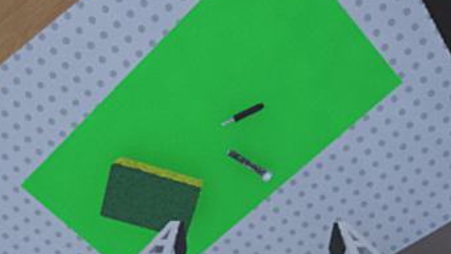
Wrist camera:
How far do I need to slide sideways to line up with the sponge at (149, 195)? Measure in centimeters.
12.5 centimeters left
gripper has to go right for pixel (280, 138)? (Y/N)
Y
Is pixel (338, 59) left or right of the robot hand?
Right
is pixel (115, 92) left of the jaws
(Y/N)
Y
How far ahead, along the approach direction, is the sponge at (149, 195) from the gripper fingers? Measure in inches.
Approximately 7.3 inches
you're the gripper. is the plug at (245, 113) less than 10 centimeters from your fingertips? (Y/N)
N
